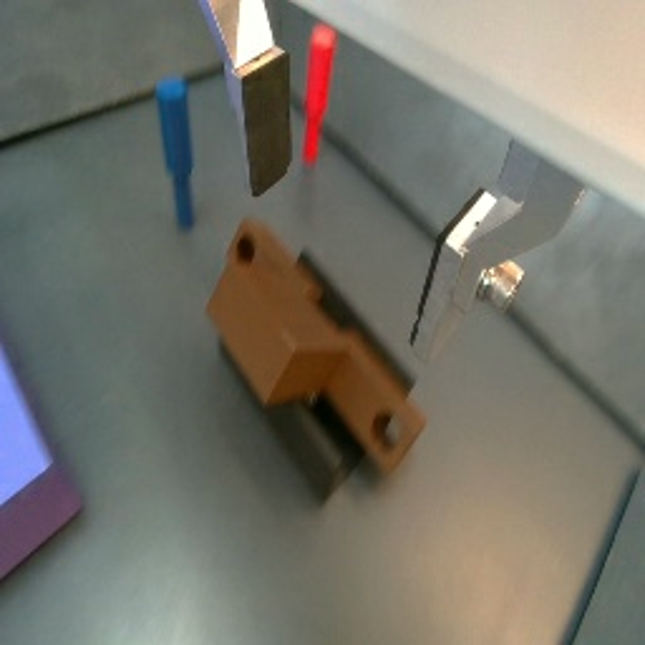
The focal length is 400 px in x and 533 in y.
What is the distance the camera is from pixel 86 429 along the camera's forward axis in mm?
265

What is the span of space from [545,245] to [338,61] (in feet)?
0.914

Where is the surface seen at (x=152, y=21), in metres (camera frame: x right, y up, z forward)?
(-0.185, 0.261, 0.446)

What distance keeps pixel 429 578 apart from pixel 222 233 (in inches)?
10.76

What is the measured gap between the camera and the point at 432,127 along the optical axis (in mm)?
412

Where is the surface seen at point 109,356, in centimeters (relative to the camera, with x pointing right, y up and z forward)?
(-15.4, -1.7, 29.4)

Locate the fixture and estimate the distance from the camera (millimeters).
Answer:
(328, 462), 230 millimeters

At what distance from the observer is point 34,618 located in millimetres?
212

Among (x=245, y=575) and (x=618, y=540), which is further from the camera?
(x=618, y=540)

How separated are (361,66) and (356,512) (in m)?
0.370

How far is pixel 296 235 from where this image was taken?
38.3 cm

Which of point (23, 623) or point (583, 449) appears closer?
point (23, 623)

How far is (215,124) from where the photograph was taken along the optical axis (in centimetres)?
45.0

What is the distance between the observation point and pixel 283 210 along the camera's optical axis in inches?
15.65

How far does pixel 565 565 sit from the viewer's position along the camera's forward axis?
10.55 inches

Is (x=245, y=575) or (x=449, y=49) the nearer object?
(x=449, y=49)

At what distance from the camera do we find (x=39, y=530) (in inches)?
8.62

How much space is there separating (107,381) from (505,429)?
1.001ft
